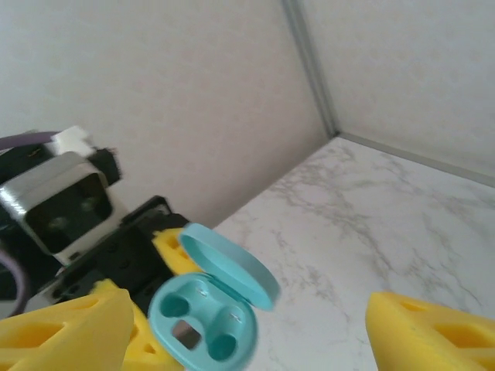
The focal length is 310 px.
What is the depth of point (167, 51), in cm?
64.3
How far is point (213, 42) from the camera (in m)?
0.680
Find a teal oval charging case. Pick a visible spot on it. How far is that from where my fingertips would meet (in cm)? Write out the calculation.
Where the fingertips would meet: pixel (248, 303), depth ≈ 9.3 cm
Teal oval charging case: pixel (202, 318), depth ≈ 15.0 cm
Forward = object depth - fingertip depth = 15.0 - 9.3 = 5.7 cm
Right of the fingertips ≈ -2.3 cm
Down from the fingertips ≈ 2.9 cm
Distance = √(forward² + right² + down²) = √(5.7² + (-2.3)² + 2.9²) = 6.8 cm
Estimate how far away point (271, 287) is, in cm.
13.2
